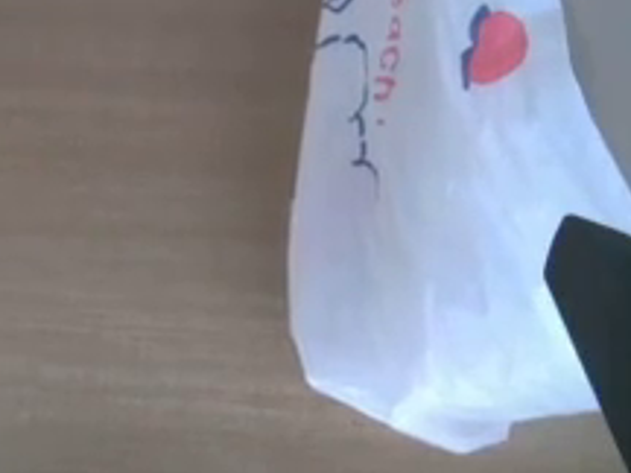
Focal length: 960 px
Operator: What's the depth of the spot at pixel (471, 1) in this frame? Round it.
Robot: 37 cm.
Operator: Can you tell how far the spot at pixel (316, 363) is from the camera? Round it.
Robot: 39 cm.
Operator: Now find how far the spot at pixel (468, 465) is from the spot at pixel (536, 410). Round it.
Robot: 8 cm.
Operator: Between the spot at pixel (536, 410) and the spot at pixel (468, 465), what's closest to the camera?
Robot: The spot at pixel (536, 410).
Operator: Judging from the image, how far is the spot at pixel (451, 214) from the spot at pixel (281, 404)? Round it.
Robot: 13 cm.
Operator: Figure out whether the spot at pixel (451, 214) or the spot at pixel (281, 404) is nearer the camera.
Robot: The spot at pixel (451, 214).
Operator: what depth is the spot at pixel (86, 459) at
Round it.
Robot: 40 cm.
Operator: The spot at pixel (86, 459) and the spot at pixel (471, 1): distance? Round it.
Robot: 23 cm.
